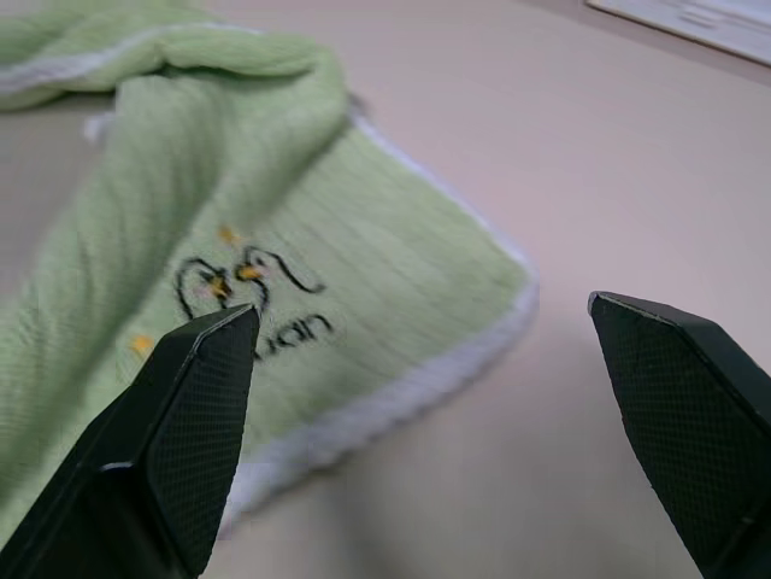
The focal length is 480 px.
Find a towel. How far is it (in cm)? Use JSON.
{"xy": [370, 286], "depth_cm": 15.9}
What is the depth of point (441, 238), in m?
0.174
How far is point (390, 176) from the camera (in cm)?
19.6
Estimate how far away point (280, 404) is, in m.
0.131
